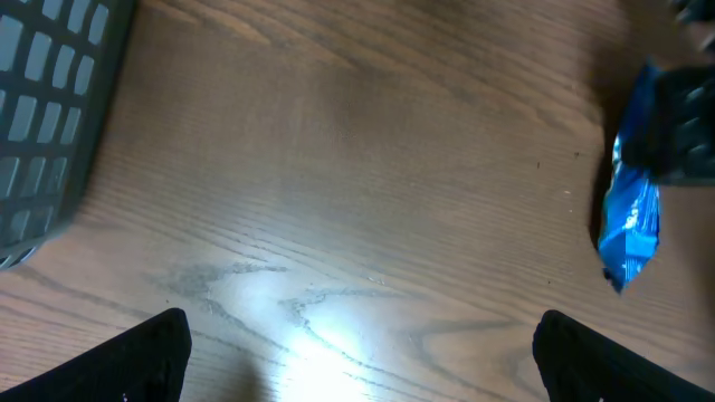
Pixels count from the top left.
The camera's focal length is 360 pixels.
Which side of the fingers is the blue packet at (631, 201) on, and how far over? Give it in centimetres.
right 23.0
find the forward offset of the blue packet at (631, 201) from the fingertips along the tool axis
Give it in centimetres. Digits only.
20.3
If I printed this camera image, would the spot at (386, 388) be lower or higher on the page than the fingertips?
lower
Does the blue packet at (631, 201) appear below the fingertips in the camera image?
no
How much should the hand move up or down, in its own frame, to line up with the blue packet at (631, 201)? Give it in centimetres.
down 6.1
